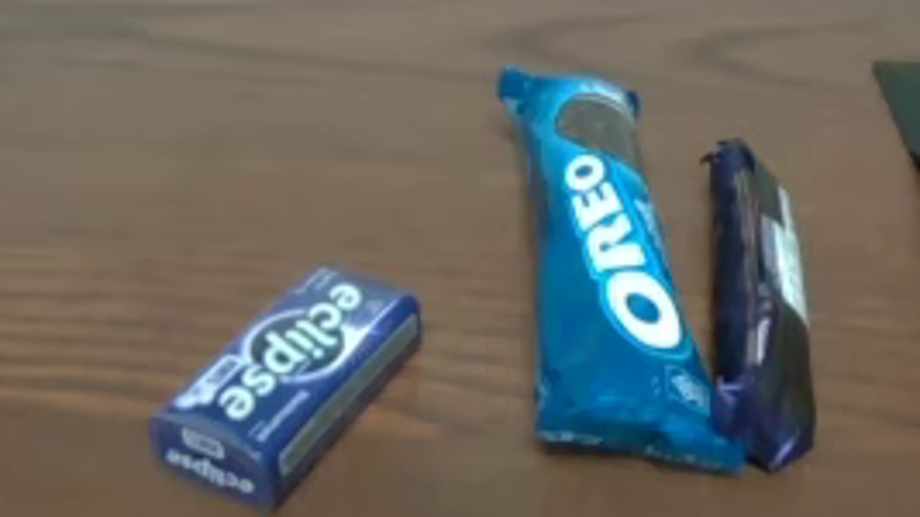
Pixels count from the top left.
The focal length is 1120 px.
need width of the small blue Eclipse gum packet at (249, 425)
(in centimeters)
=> Around 3.8 cm across.
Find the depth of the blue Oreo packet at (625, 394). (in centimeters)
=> The camera is 30.0 cm from the blue Oreo packet at (625, 394).
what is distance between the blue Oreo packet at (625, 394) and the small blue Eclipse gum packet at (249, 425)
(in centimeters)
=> About 9.9 cm.
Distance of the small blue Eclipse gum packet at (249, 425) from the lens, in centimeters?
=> That's 29.4 cm.
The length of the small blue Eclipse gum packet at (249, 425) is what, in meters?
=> 0.077 m.
